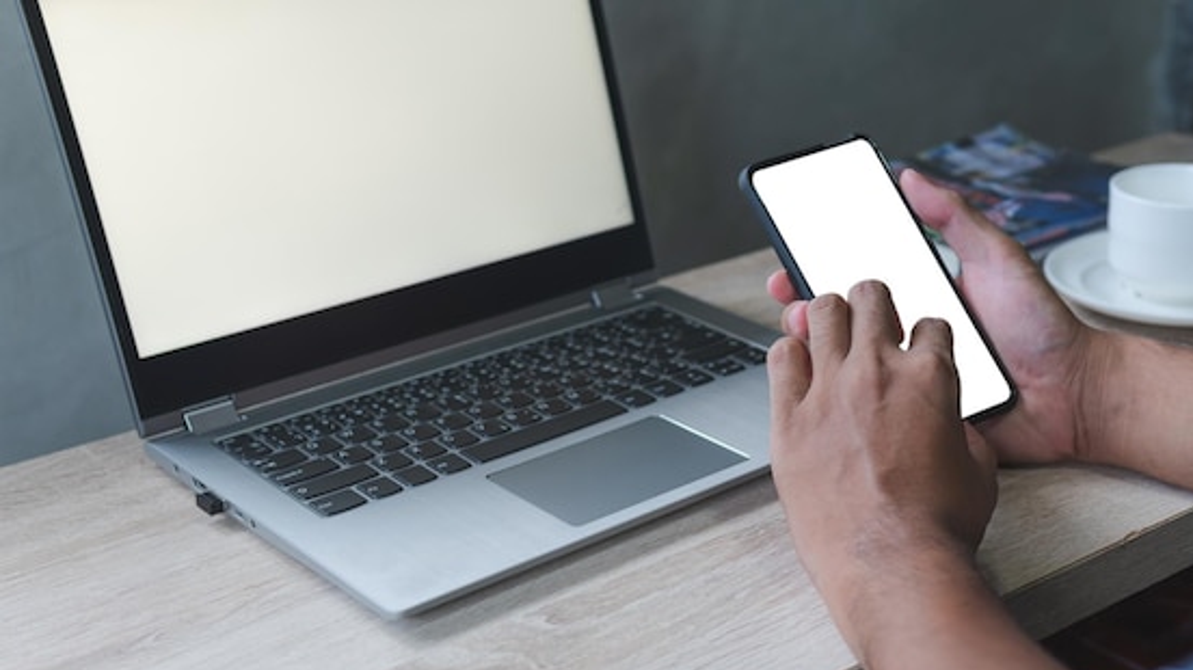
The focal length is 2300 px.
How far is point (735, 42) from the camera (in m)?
1.461
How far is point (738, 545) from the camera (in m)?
1.024
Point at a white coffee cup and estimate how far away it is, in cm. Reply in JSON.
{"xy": [1187, 228], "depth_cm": 119.2}
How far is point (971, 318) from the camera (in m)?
1.089
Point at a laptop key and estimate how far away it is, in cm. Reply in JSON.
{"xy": [543, 431], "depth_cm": 109.5}
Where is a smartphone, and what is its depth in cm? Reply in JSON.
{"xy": [869, 243], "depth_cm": 109.1}
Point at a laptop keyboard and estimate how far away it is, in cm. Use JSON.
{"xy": [487, 407], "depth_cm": 112.1}
